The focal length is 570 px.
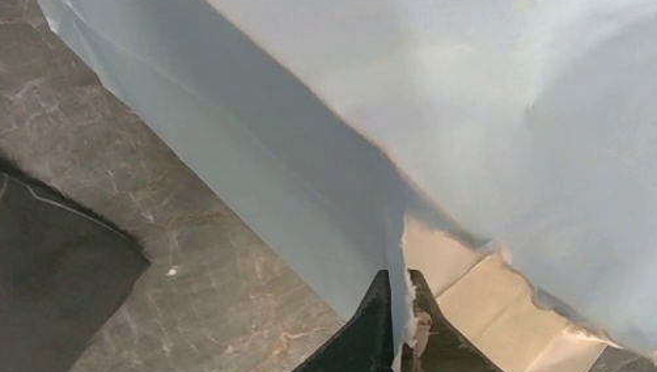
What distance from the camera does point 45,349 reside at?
0.944 feet

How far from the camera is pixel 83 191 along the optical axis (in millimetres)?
310

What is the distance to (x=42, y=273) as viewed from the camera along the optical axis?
0.280 m

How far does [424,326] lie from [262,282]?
25.7cm

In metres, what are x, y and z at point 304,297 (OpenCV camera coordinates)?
(-0.014, 0.071, 0.360)

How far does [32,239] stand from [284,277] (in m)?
0.136

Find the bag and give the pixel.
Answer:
(497,54)

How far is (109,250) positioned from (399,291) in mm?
215

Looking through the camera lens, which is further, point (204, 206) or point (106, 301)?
point (204, 206)

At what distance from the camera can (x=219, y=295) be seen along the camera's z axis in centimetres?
34.0

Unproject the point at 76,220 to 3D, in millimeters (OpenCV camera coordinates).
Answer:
(-122, 18, 296)

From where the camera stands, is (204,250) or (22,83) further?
(204,250)

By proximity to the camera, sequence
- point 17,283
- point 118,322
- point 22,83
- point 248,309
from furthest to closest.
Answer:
point 248,309 > point 118,322 > point 22,83 > point 17,283

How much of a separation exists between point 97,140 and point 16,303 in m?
0.088

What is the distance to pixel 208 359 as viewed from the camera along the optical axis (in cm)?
34.0

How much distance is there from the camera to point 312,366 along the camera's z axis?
0.287 feet

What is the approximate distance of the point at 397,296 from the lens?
0.121 metres

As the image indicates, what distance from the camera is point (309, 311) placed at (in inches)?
14.25
